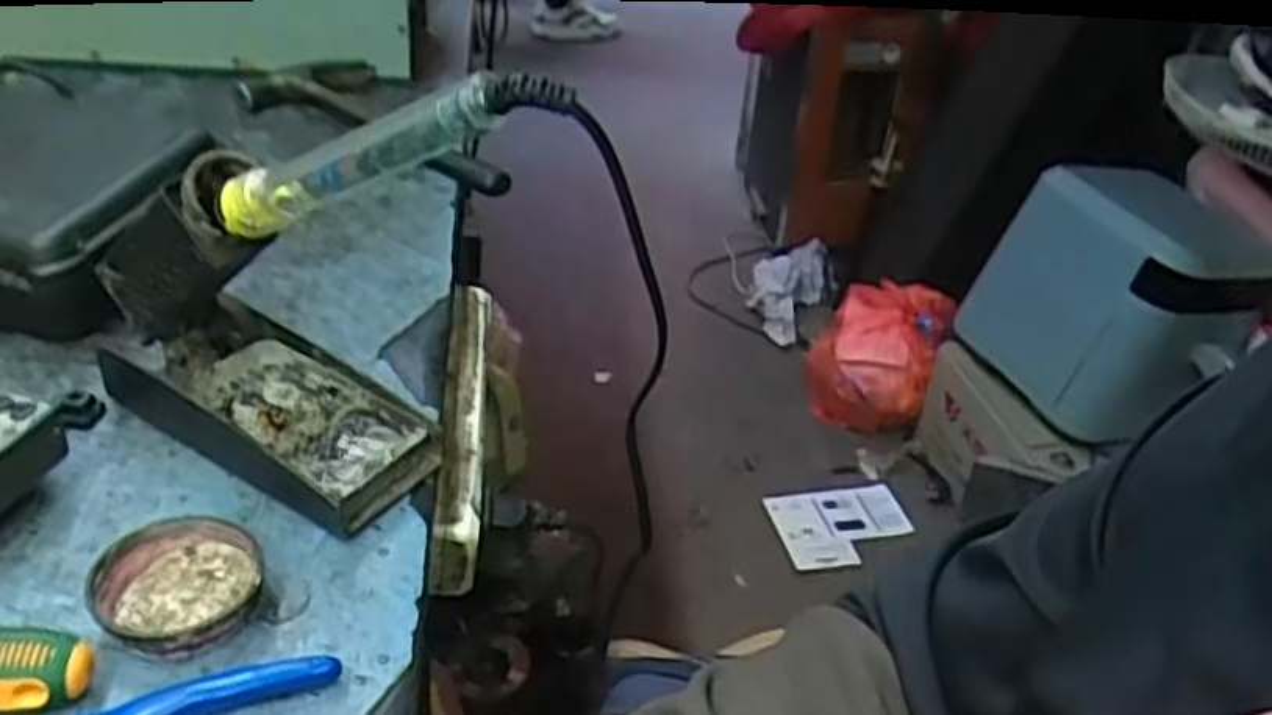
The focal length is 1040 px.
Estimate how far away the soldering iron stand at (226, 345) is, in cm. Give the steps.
Endpoints: (141, 219), (357, 533)
Physical size ≈ 17.1 cm
Size in the image = √((357 − 141)² + (533 − 219)²) = 381 px
Distance from the camera = focal length × physical size ÷ size in the image = 1040 × 17.1 ÷ 381 = 46.7 cm
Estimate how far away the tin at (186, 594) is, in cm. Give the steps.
Endpoints: (86, 585), (262, 585)
Physical size ≈ 7.1 cm
Size in the image = 262 − 86 = 176 px
Distance from the camera = focal length × physical size ÷ size in the image = 1040 × 7.1 ÷ 176 = 42.0 cm
